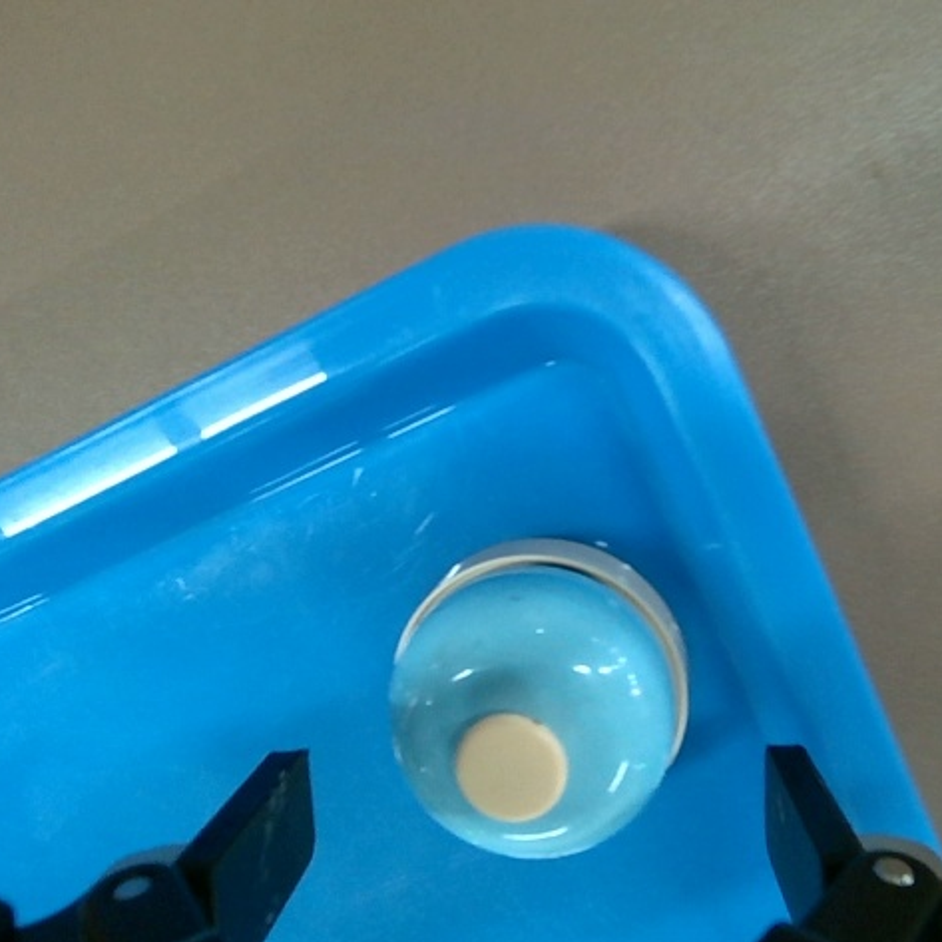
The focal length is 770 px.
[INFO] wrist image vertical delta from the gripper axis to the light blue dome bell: 24mm up
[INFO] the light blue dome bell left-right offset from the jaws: 2mm to the right
